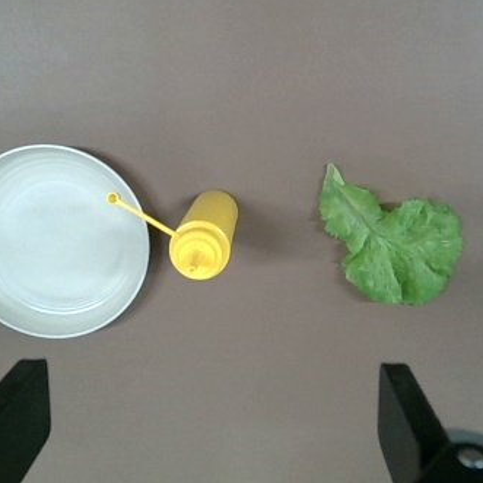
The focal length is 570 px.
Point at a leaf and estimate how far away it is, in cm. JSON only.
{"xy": [406, 248], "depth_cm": 56.5}
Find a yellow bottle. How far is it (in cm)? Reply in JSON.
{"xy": [202, 241], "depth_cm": 42.7}
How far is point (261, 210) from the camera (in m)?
0.57
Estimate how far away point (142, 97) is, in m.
0.56
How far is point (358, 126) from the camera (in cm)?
56.2
